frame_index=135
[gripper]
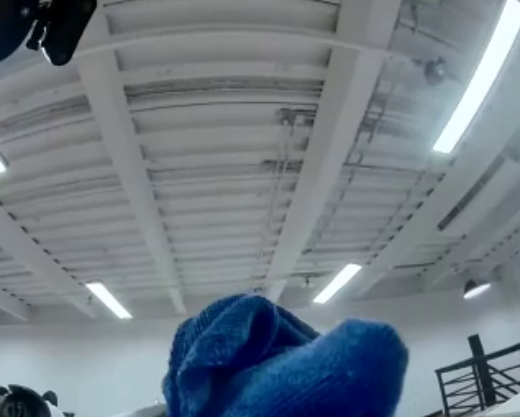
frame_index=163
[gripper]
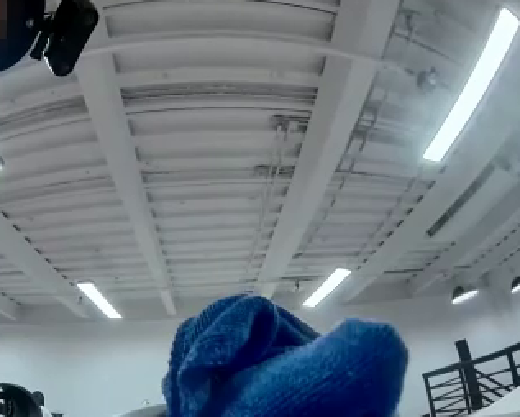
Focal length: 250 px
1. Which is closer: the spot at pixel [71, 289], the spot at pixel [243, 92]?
the spot at pixel [243, 92]
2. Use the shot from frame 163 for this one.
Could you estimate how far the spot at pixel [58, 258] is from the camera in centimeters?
258.9 centimeters
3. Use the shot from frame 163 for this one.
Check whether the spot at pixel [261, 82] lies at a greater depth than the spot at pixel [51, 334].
no
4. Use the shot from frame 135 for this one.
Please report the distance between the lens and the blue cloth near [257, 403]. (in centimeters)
5.9 centimeters
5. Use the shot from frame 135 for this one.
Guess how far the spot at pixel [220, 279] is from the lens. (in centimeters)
368.8 centimeters
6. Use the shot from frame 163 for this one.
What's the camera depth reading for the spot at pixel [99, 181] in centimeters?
201.7 centimeters
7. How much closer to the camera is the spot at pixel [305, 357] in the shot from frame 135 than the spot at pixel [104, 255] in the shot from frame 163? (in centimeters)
268.3 centimeters
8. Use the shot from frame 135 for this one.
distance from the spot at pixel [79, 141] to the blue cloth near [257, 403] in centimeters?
226.2 centimeters
